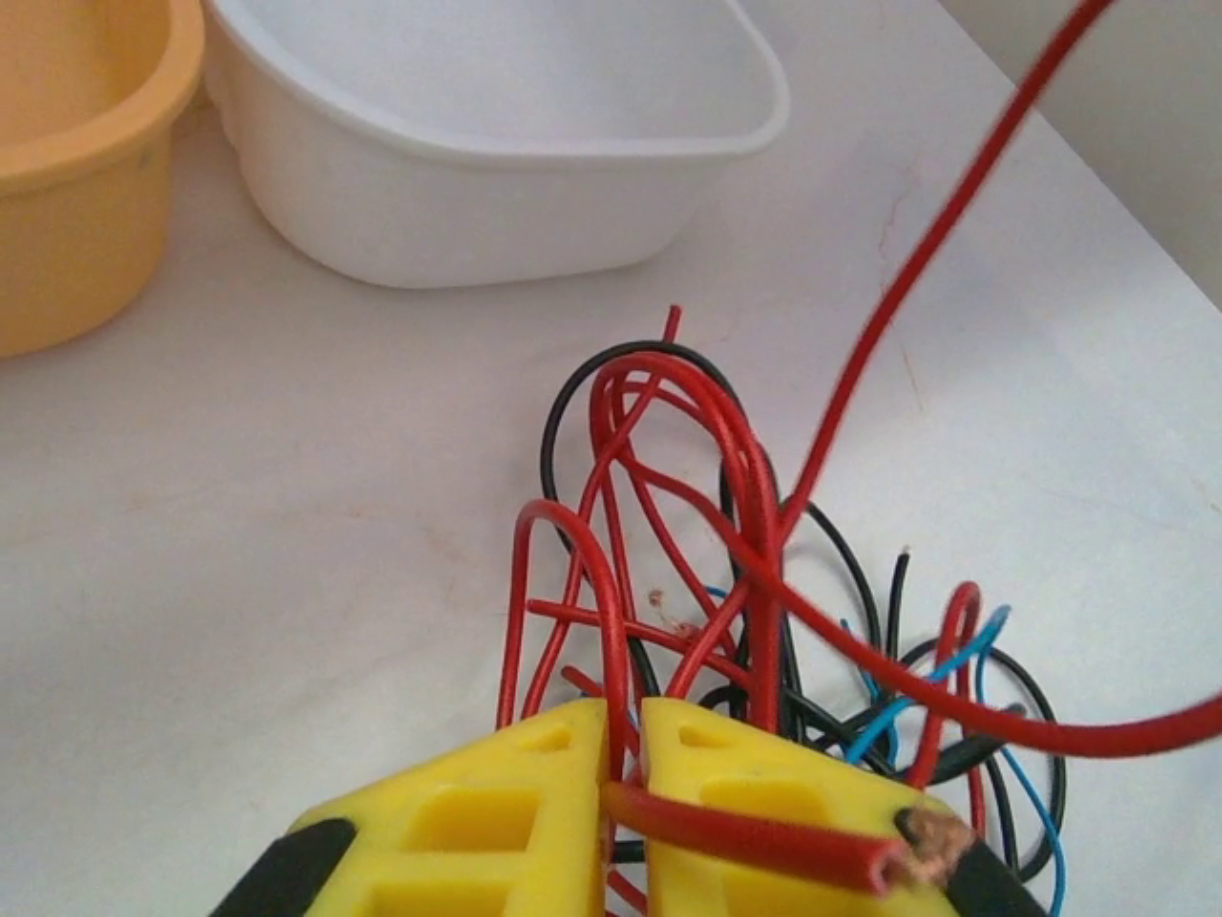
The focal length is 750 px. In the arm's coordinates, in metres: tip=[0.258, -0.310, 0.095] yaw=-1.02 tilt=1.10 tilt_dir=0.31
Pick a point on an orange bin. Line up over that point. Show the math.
Orange bin: pixel (100, 71)
Going straight down, the gripper lands at: (462, 824)
Error right in the image: about -0.122 m
Error up in the image: about 0.174 m
Image right, in the arm's axes = (cos(yaw), sin(yaw)) = (cos(-1.02), sin(-1.02)) = (0.523, -0.852)
Image up, in the arm's axes = (-sin(yaw), cos(yaw)) = (0.852, 0.523)
Move = error right * image right + error up * image up = -0.122 * (0.523, -0.852) + 0.174 * (0.852, 0.523) = (0.084, 0.195) m
Goal = tip + move = (0.258, -0.310) + (0.084, 0.195) = (0.342, -0.115) m
Distance to move = sqrt(0.084^2 + 0.195^2) = 0.212 m
Lined up before the move (within 0.02 m)? 0.212 >= 0.02, so no
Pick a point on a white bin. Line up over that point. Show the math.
White bin: pixel (422, 142)
Going straight down, the gripper lands at: (462, 824)
Error right in the image: about -0.039 m
Error up in the image: about 0.117 m
Image right, in the arm's axes = (cos(yaw), sin(yaw)) = (cos(-1.02), sin(-1.02)) = (0.523, -0.852)
Image up, in the arm's axes = (-sin(yaw), cos(yaw)) = (0.852, 0.523)
Move = error right * image right + error up * image up = -0.039 * (0.523, -0.852) + 0.117 * (0.852, 0.523) = (0.079, 0.094) m
Goal = tip + move = (0.258, -0.310) + (0.079, 0.094) = (0.337, -0.216) m
Distance to move = sqrt(0.079^2 + 0.094^2) = 0.123 m
Lined up before the move (within 0.02 m)? 0.123 >= 0.02, so no
